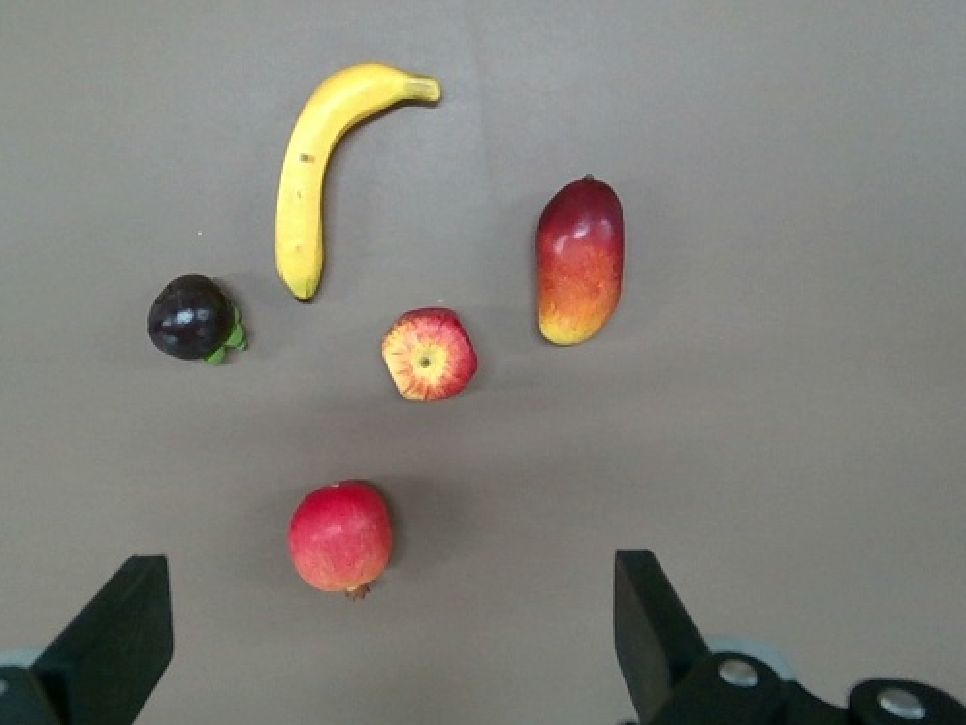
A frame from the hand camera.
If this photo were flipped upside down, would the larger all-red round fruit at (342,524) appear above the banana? yes
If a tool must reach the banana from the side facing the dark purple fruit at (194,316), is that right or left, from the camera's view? left
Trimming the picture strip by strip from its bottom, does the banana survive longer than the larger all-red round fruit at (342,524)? yes
